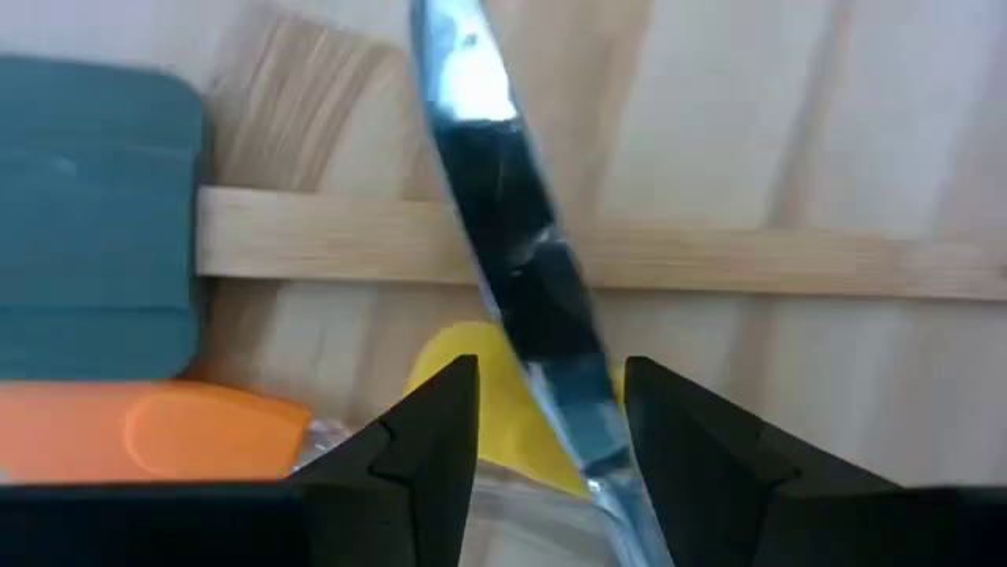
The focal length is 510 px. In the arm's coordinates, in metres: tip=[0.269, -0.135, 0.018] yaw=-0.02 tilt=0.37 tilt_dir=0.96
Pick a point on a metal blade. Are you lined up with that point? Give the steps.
Metal blade: at (512, 251)
Spot straight below the gripper: (555, 377)
Error right in the picture ≈ -0.012 m
Error up in the picture ≈ 0.027 m
Picture right, in the arm's axes = (cos(yaw), sin(yaw)) = (cos(-0.02), sin(-0.02)) = (1.000, -0.020)
Picture up, in the arm's axes = (-sin(yaw), cos(yaw)) = (0.020, 1.000)
Move = error right × picture right + error up × picture up = -0.012 × (1.000, -0.020) + 0.027 × (0.020, 1.000) = (-0.011, 0.027) m
Target = tip + move = (0.269, -0.135) + (-0.011, 0.027) = (0.258, -0.108) m
Length of the move = √((-0.011)² + 0.027²) = 0.029 m
Lined up (within 0.02 m)? 0.029 ≥ 0.02, so no
